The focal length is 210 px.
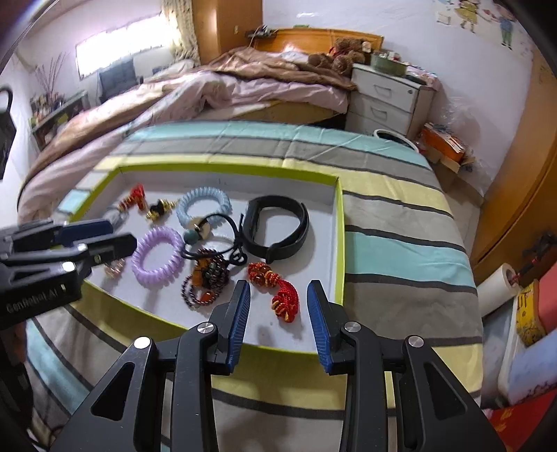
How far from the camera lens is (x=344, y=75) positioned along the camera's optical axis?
914 millimetres

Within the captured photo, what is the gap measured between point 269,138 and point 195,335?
0.948 ft

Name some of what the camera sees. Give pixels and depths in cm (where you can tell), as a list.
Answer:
- purple coil band [158,255]
- red knotted bracelet [284,297]
- bed [226,86]: 67.9 cm
- striped cloth [400,243]: 17.5 cm

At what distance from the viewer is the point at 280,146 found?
281mm

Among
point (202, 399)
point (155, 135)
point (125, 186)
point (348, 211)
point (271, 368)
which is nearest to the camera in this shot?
point (202, 399)

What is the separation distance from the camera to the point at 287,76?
0.854 m

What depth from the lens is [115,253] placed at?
0.115 meters

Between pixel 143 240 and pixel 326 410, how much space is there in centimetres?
19.7

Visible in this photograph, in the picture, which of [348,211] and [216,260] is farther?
[348,211]

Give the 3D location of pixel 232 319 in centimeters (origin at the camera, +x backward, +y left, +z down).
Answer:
(-8.5, 1.9, 3.7)

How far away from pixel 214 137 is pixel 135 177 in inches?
5.50

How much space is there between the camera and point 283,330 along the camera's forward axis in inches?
5.18

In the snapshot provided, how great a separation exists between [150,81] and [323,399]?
2.463 meters

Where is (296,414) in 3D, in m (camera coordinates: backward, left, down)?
(-0.096, -0.012, 0.111)

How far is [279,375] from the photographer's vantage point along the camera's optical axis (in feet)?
0.371

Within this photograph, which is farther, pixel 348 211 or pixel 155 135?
pixel 155 135

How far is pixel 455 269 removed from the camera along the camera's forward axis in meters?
0.151

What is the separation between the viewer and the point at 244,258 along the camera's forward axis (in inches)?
6.39
